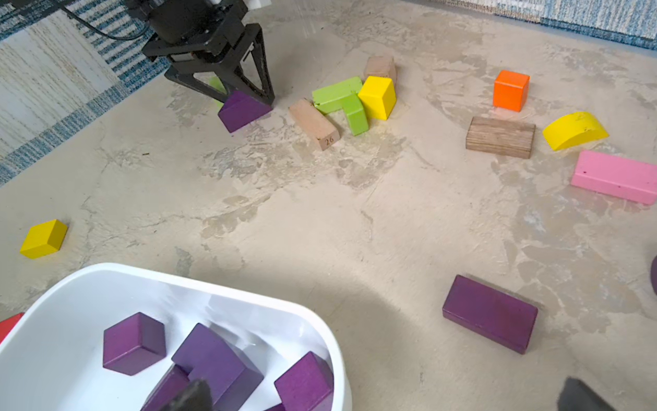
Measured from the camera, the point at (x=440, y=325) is 0.250 m away.
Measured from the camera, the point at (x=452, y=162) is 0.327 m away.
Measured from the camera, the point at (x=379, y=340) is 0.260 m away.
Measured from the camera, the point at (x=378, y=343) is 0.259 m away.
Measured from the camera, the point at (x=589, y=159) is 0.266 m away.
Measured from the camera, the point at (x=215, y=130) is 0.465 m away.
